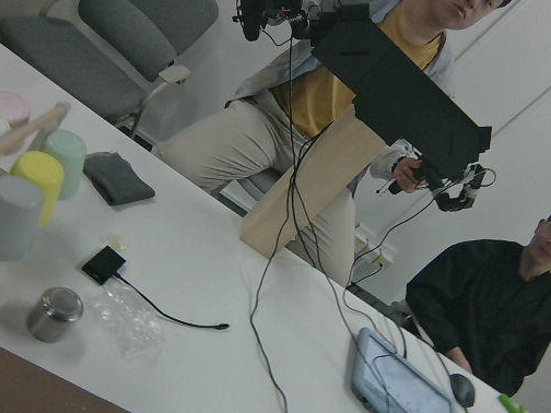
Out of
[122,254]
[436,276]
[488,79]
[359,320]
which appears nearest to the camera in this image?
[122,254]

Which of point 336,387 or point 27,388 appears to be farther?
point 336,387

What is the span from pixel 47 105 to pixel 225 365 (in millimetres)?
639

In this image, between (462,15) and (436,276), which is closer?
(462,15)

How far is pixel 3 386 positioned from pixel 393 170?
1.066 m

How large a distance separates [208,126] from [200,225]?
403 mm

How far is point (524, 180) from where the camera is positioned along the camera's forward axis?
2.538 m

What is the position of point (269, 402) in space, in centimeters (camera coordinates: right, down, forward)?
(-1.0, 34.2, 88.4)

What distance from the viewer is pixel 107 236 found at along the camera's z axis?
0.919 meters

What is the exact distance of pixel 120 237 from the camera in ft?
3.079

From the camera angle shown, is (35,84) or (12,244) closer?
(12,244)

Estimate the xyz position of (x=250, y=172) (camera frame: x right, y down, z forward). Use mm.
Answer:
(-72, -102, 1514)

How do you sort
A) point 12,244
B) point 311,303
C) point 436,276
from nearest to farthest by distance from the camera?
point 12,244
point 311,303
point 436,276

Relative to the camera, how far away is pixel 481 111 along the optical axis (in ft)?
7.808

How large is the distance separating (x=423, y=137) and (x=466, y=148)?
0.309 feet

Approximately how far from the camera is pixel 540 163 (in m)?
2.481

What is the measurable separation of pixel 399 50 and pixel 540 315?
1341 millimetres

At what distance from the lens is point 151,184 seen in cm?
111.7

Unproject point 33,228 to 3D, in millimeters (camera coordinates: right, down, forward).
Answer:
(-302, 28, 651)

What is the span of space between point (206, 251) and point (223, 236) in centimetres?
8.9

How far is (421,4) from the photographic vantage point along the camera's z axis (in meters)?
1.283

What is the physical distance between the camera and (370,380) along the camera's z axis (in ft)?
3.526

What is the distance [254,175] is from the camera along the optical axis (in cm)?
155.5
